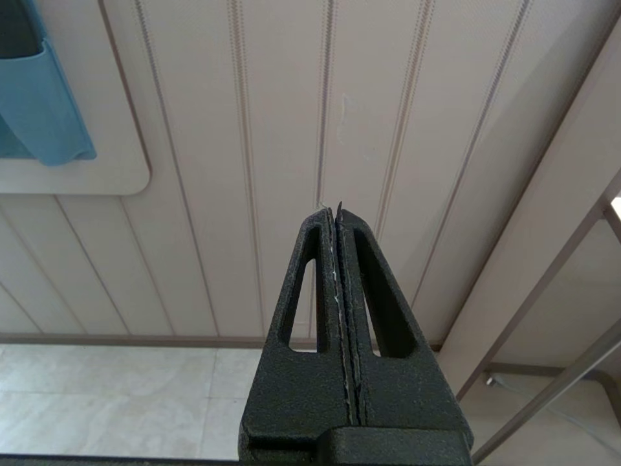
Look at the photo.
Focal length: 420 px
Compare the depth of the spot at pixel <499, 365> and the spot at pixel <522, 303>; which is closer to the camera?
spot at pixel <522, 303>
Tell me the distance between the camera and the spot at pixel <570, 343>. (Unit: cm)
105.3
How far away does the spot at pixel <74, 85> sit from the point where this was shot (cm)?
58.3
